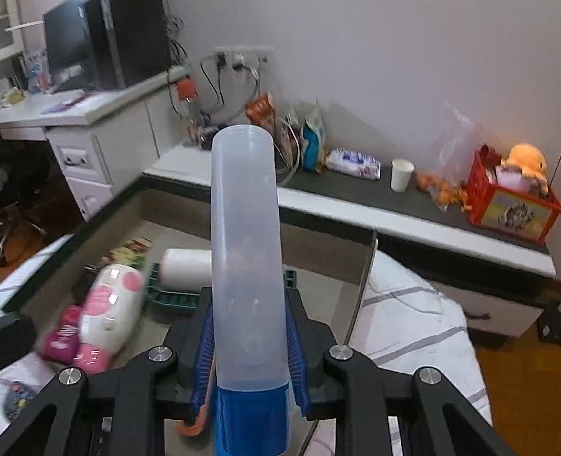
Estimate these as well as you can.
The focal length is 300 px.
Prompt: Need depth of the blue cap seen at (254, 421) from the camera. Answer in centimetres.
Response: 8.8

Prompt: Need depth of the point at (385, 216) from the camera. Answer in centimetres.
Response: 83.3

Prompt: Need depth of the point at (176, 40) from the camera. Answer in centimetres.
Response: 99.3

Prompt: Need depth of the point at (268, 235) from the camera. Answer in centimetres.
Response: 10.1

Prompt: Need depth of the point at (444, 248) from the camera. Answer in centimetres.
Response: 75.1

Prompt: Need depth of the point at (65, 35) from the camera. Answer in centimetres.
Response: 92.1

